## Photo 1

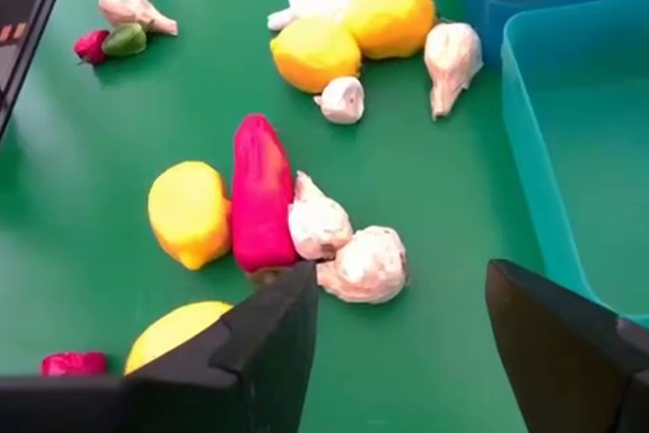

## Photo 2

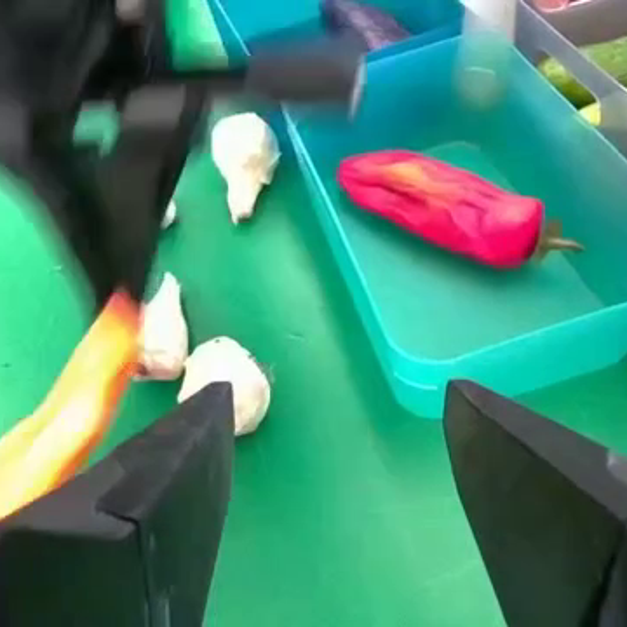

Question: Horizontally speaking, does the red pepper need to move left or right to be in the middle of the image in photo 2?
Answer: Left

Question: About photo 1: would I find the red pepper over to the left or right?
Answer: Left

